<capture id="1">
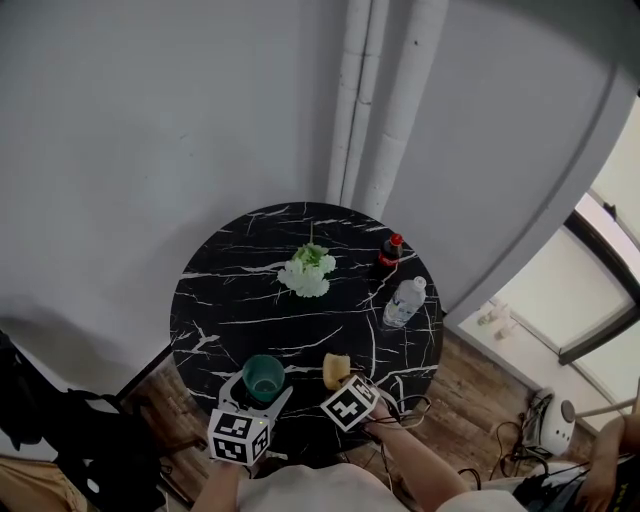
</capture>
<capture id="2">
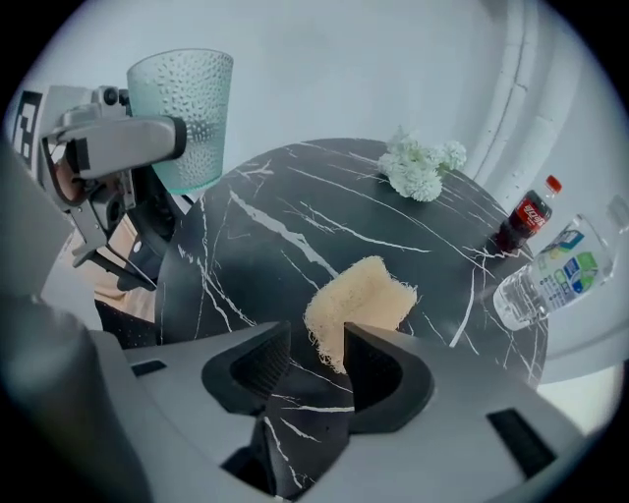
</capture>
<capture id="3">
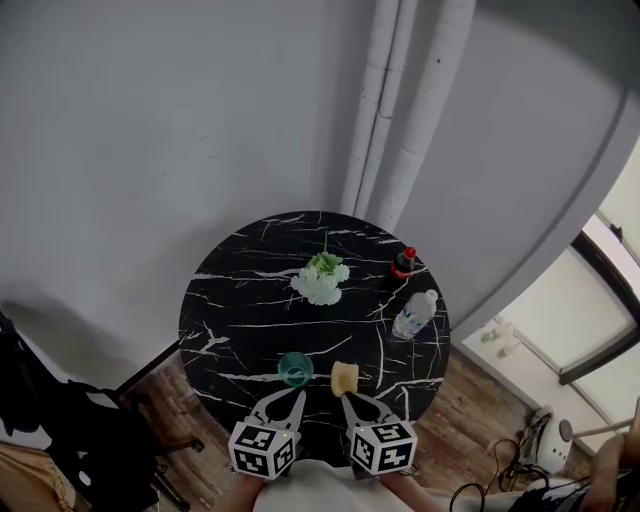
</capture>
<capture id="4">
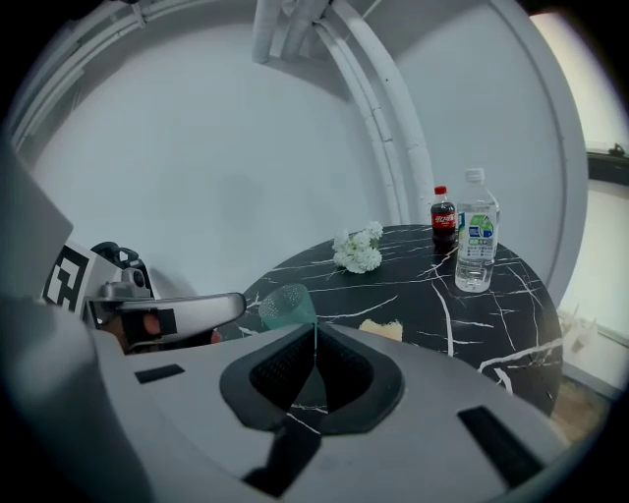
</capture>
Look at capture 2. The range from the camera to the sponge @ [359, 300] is 12.0 centimetres.
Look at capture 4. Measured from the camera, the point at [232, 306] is 9.0 centimetres away.
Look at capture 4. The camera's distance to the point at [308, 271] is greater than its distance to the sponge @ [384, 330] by 30.7 centimetres.
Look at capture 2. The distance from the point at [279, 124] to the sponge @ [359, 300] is 76.1 centimetres.
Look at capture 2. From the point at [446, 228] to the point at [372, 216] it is 12.9 centimetres.
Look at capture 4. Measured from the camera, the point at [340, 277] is 39.3 centimetres away.
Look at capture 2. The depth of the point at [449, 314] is 12.3 centimetres.
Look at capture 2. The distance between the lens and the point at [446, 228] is 19.4 centimetres.
